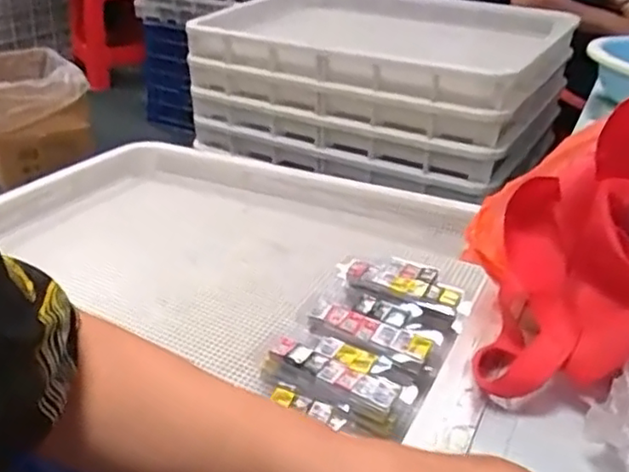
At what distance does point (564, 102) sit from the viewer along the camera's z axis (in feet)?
4.35

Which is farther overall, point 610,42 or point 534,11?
point 534,11

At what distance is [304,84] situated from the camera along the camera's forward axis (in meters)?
1.06

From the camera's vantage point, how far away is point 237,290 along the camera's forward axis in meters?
0.74

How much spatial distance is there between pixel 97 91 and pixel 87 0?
372mm

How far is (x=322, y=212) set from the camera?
0.87 metres

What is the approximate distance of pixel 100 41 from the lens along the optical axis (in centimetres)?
262.8

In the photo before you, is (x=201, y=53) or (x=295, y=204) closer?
(x=295, y=204)

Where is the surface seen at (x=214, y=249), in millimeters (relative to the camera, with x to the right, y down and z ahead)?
(-130, 17, 831)

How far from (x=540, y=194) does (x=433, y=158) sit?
0.53 m

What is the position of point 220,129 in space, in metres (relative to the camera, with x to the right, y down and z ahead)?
(-0.179, -0.202, 1.211)

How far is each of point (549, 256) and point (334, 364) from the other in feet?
0.65

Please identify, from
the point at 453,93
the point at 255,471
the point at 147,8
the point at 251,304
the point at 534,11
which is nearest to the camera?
the point at 255,471

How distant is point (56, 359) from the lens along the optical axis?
296 mm

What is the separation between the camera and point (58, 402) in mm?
298

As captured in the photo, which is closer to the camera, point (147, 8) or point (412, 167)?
point (412, 167)

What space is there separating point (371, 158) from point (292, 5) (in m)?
0.49

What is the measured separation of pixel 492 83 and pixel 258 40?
39.9 centimetres

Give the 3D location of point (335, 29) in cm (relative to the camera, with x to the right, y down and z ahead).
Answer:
(4.4, -42.8, 133.4)

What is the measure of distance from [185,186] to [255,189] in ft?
0.35

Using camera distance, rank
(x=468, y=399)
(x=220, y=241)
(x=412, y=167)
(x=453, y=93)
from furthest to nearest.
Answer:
(x=412, y=167)
(x=453, y=93)
(x=220, y=241)
(x=468, y=399)

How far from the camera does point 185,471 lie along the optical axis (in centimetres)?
30.3

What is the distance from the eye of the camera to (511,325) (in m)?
0.52
